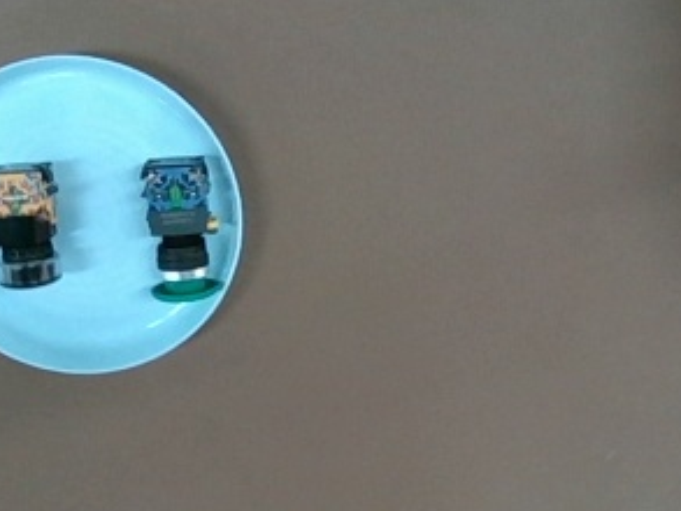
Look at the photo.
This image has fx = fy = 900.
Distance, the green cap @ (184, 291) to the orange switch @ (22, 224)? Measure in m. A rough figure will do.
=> 0.10 meters.
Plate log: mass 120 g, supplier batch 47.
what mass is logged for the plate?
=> The plate's logged mass is 120 g.
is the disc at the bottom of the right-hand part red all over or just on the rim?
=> It isn't red, that disc is green.
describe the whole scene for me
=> A round, light blue plate sits on a plain brown surface and is cut off by the left edge of the view. On it are two small electrical-looking parts, the left one with an orange and black body and the right one with a blue and black body and a green disc at its end. The rest of the surface is mostly empty.
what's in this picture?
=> A light blue plate on a brown surface, holding two small switch-like parts.
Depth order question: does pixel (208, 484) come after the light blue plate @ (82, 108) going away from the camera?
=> Yes.
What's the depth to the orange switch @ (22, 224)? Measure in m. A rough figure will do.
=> 0.48 meters.
